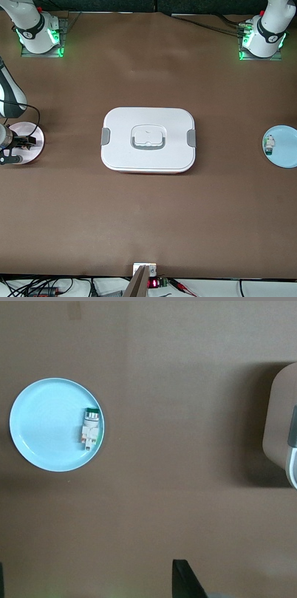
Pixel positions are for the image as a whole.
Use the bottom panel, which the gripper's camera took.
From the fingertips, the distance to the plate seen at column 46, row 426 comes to 44.4 centimeters.
